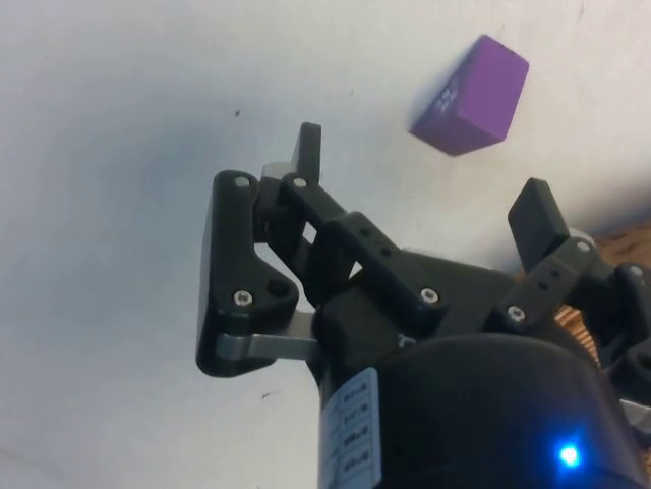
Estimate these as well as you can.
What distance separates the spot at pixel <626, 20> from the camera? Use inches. Approximately 11.2 inches.
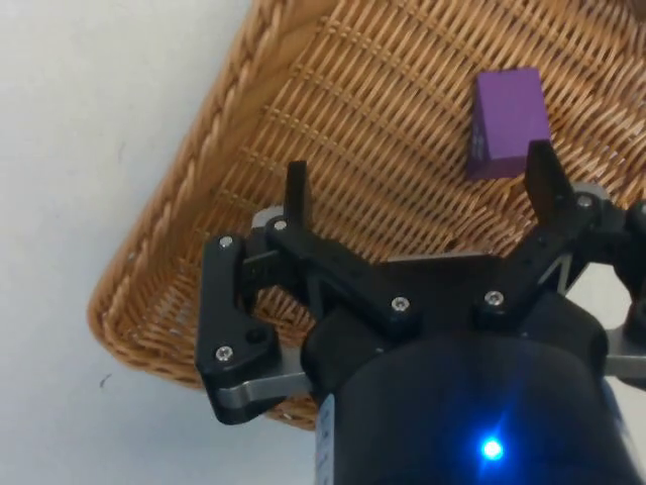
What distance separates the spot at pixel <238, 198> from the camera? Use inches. Approximately 13.0 inches.
